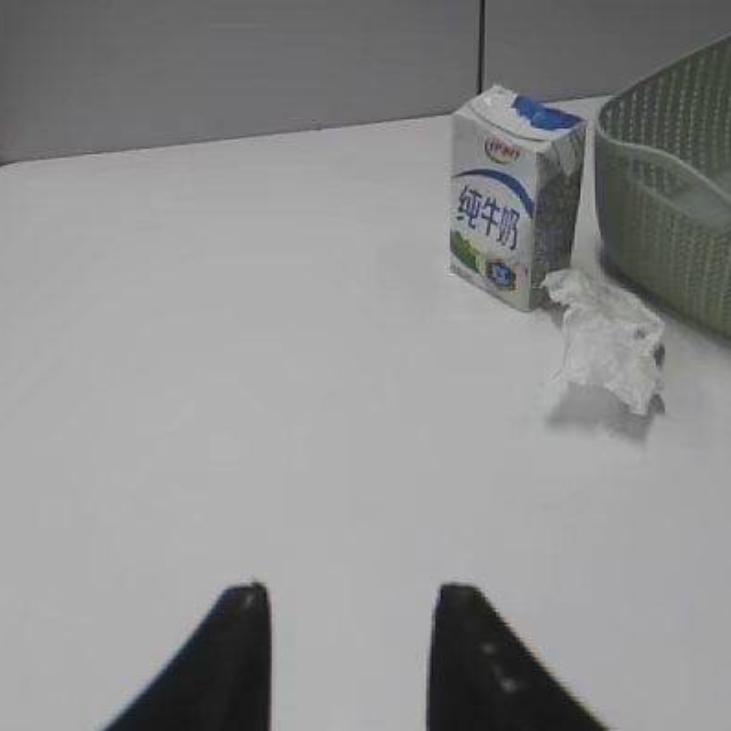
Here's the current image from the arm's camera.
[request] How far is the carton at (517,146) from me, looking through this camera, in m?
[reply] around 0.471 m
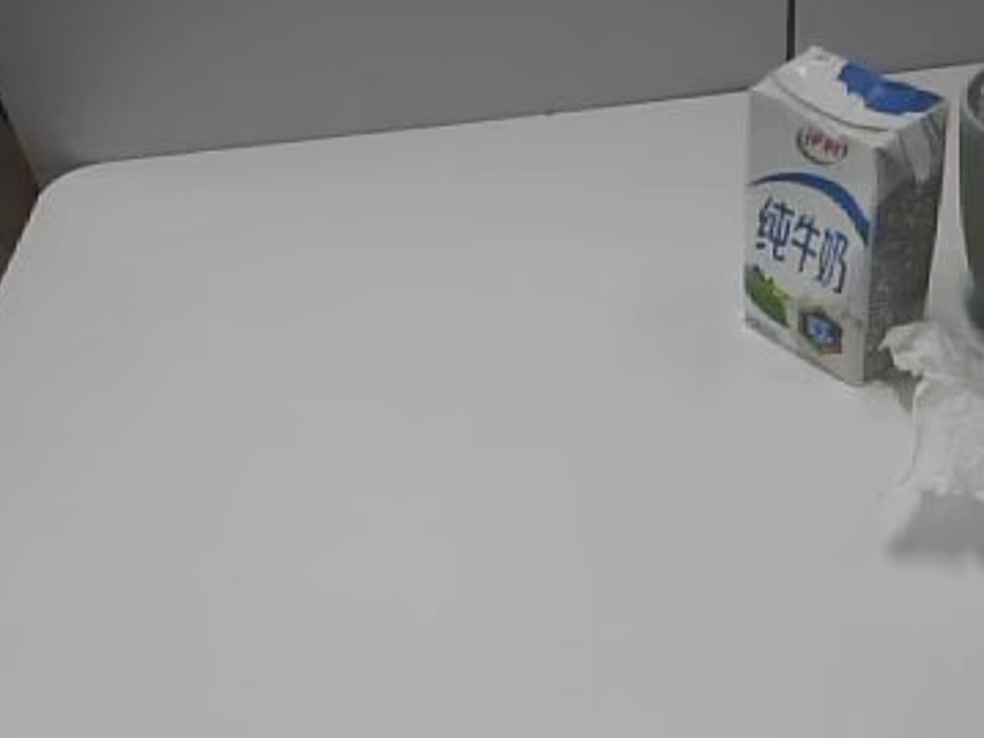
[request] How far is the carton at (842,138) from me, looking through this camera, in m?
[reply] around 0.471 m
